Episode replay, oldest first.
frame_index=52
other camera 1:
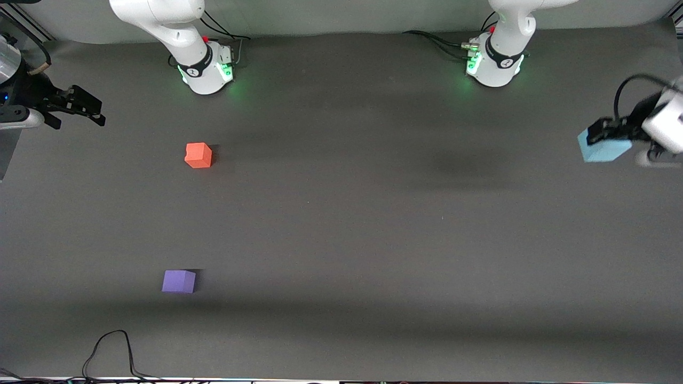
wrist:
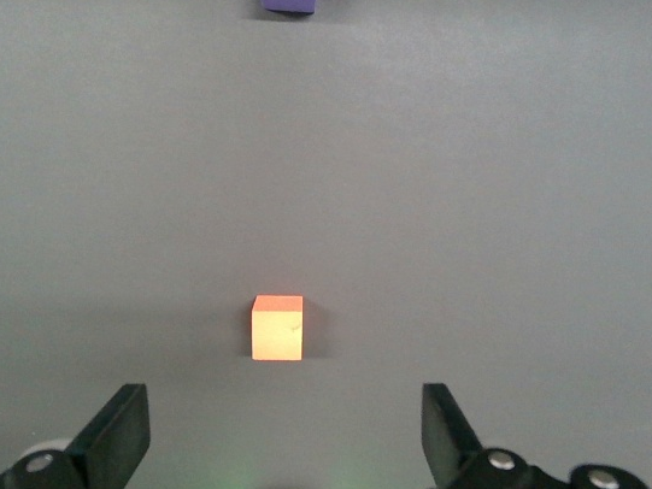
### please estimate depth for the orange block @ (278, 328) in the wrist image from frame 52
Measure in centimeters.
55.6 cm

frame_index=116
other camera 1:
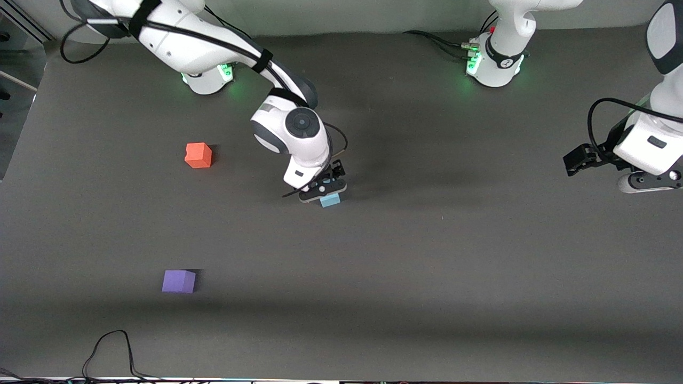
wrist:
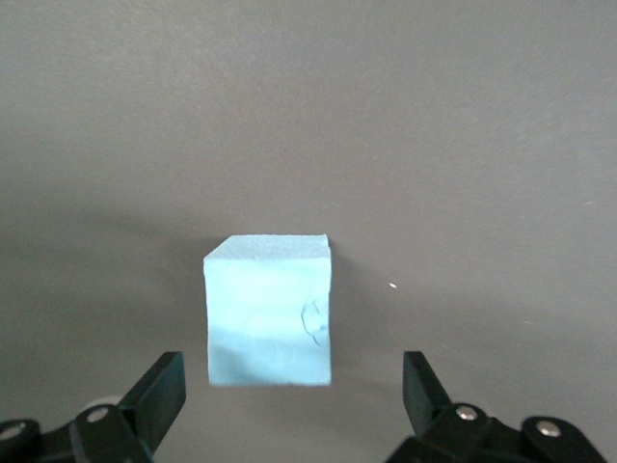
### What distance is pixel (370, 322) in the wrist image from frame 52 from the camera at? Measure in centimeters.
62.4 cm

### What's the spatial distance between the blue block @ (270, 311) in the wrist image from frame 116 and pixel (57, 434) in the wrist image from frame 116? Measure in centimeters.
8.0 cm

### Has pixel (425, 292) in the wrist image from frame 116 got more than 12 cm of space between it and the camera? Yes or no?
yes

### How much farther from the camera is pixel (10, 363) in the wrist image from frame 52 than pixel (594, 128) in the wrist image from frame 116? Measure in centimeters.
40.5 cm

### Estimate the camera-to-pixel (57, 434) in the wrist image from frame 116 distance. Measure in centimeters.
10.4 cm

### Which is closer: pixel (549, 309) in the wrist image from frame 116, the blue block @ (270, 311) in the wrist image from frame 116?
the blue block @ (270, 311) in the wrist image from frame 116

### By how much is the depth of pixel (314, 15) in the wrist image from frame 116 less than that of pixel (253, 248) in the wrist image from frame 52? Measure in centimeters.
40.2 cm

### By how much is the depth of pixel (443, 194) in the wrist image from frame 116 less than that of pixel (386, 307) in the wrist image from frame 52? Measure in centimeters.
40.9 cm

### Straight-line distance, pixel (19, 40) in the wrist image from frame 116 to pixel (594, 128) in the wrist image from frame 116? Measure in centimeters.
31.6 cm

